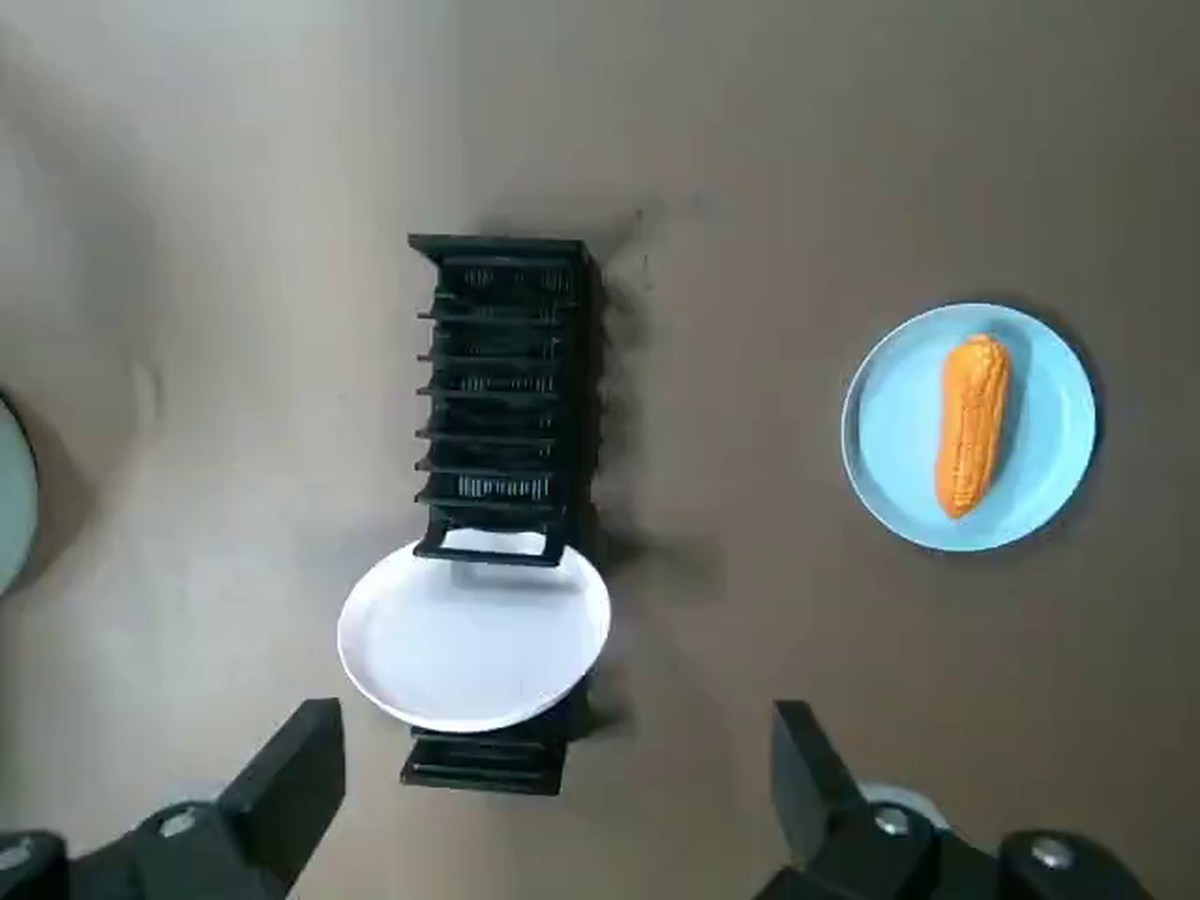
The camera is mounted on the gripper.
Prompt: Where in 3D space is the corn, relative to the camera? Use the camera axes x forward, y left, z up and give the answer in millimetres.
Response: [508, -260, 54]

